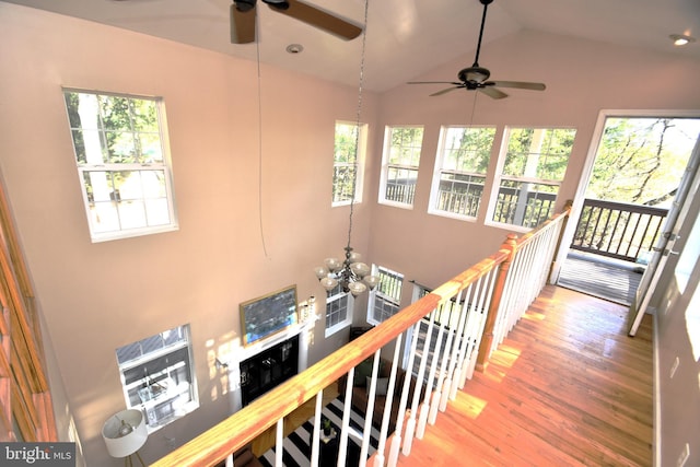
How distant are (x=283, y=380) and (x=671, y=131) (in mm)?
9503

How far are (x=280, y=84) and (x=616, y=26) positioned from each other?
3.78 m

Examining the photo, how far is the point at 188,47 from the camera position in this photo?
10.7 ft

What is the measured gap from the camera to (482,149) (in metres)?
4.91

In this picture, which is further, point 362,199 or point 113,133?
point 362,199

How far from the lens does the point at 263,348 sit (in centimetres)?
488

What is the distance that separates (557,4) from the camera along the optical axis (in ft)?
10.0

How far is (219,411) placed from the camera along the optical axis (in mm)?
4656

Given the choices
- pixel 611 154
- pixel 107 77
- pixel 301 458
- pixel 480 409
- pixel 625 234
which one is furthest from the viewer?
pixel 611 154

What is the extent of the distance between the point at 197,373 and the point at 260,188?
2725 millimetres

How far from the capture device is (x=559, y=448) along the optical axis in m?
1.80

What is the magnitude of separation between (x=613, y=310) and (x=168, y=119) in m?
5.54

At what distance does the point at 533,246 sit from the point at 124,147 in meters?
4.09

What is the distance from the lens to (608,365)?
8.49ft

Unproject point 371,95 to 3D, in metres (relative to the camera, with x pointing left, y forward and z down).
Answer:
(-0.40, 5.63, -2.55)

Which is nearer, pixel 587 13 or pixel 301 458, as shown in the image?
pixel 587 13

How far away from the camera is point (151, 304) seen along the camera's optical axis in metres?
3.59

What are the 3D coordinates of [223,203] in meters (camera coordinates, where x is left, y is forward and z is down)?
(1.64, 3.94, -0.38)

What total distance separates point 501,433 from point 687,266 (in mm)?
2571

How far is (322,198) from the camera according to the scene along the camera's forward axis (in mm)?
5277

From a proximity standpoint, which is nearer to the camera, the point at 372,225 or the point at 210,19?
the point at 210,19

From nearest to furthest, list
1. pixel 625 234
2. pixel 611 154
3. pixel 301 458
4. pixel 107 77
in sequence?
1. pixel 107 77
2. pixel 301 458
3. pixel 625 234
4. pixel 611 154

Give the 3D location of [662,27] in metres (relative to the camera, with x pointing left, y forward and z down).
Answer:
(-2.69, 2.62, -1.77)
